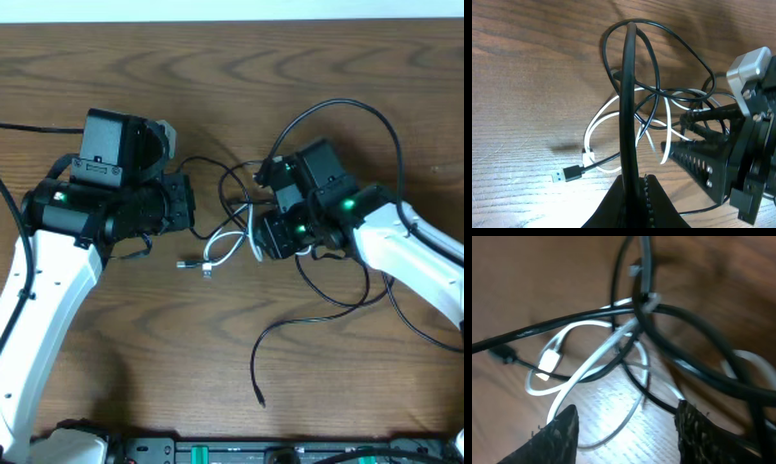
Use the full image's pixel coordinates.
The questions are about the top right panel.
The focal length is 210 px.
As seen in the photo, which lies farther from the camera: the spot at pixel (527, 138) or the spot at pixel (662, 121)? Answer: the spot at pixel (662, 121)
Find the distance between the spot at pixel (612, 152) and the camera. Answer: about 28.0 centimeters
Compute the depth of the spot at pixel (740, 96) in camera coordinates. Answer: about 14.4 centimeters
